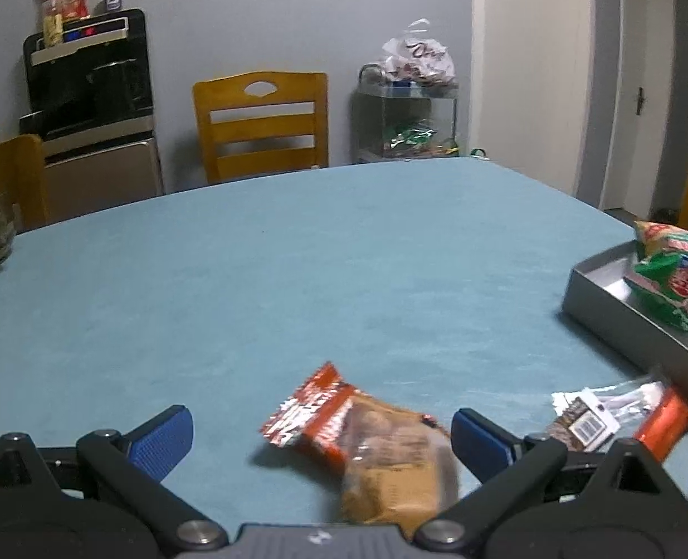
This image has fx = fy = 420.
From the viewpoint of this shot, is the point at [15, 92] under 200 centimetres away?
yep
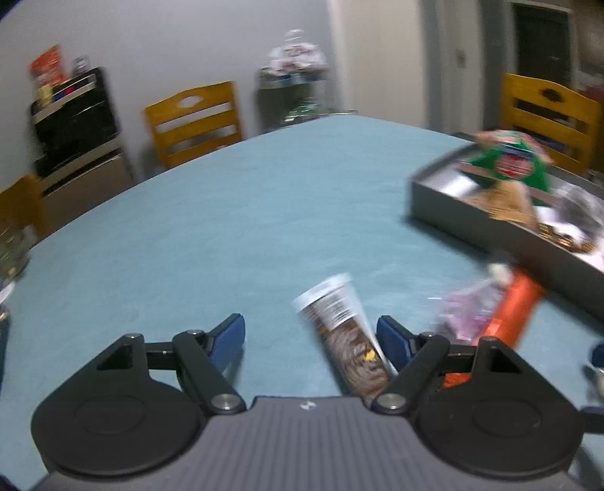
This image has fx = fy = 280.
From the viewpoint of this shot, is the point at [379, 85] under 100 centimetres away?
nope
